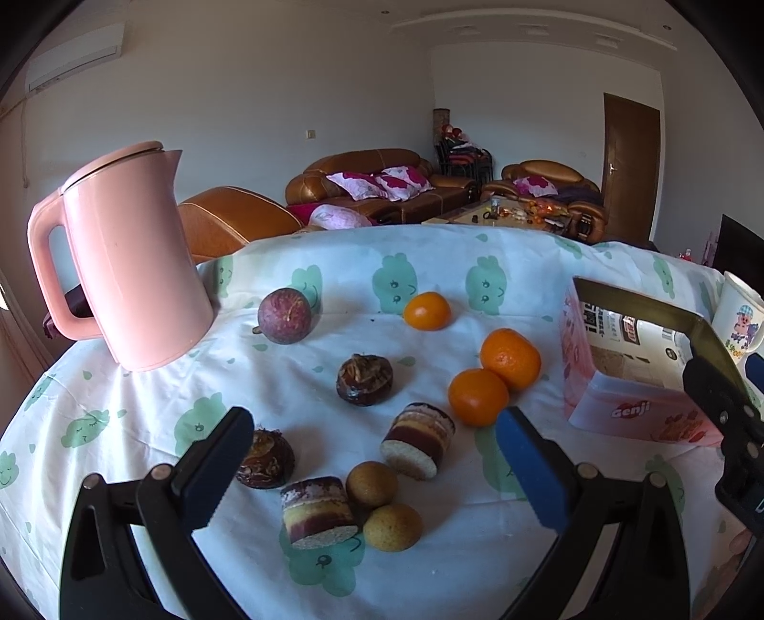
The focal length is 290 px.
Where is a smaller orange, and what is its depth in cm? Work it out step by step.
Position in the image: (428, 311)
Opposite edges: (402, 315), (449, 308)
Span in the image = sqrt((449 - 402)^2 + (315 - 308)^2) = 48 px
Real span: about 4.2 cm
Depth = focal length * real span / span in the image = 290 * 4.2 / 48 = 25.4 cm
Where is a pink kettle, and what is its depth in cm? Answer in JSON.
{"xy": [133, 308], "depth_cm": 20.7}
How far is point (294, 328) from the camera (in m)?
0.236
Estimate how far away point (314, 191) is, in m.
2.216
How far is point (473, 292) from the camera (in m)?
0.281
